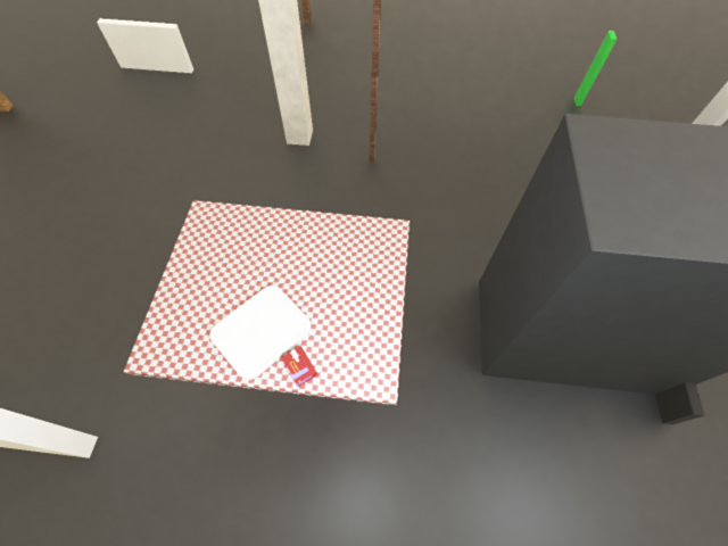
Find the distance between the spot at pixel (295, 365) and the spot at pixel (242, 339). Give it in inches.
7.2 in.
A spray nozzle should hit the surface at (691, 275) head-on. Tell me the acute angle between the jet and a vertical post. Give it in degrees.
90°.
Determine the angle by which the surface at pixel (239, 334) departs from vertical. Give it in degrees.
90°.
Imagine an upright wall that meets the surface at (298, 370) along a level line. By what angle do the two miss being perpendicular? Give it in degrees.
0°.
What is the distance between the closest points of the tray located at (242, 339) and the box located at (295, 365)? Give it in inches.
0.6 in.
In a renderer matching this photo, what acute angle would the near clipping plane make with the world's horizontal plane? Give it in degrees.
30°.
